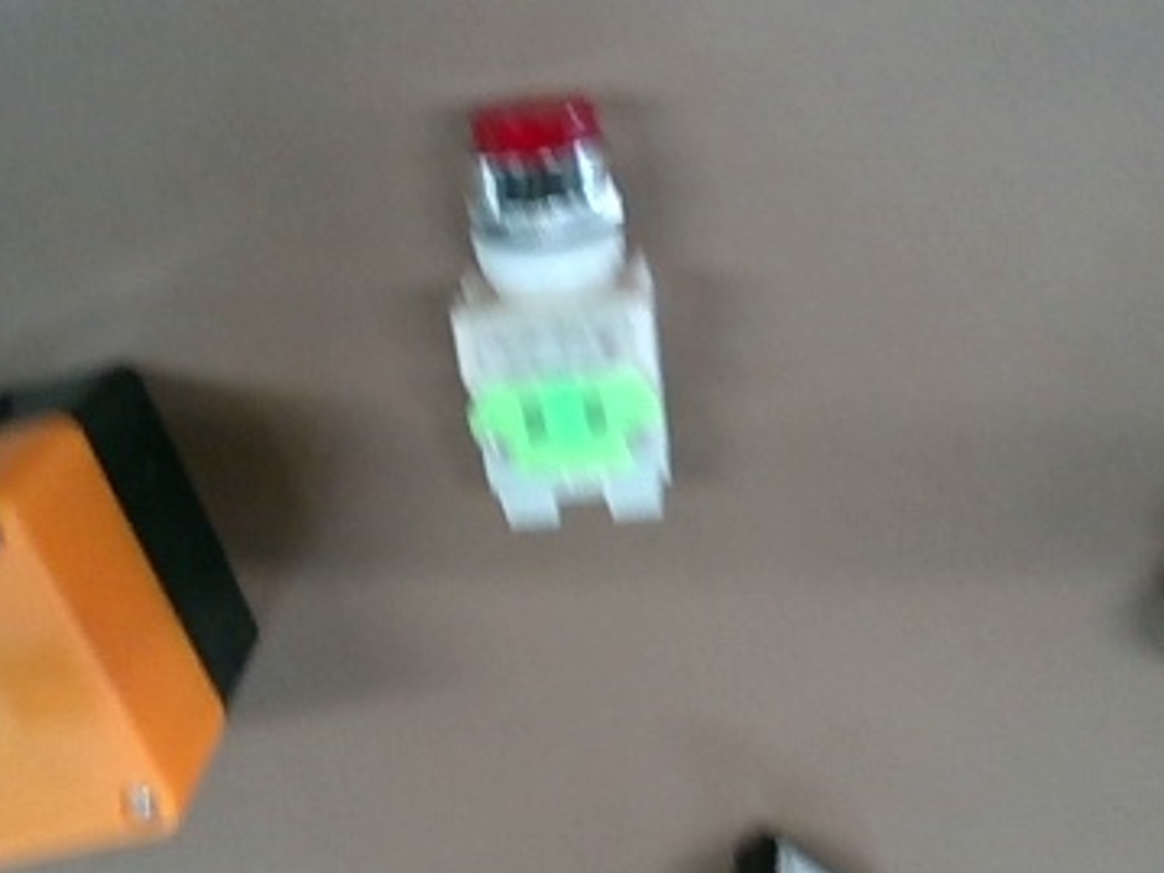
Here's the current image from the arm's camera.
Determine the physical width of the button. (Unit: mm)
To fit around the button, the fingers should spread 38 mm.
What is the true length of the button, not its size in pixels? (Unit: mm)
The length of the button is about 79 mm.
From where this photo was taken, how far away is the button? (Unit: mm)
The camera depth at the button is 234 mm.
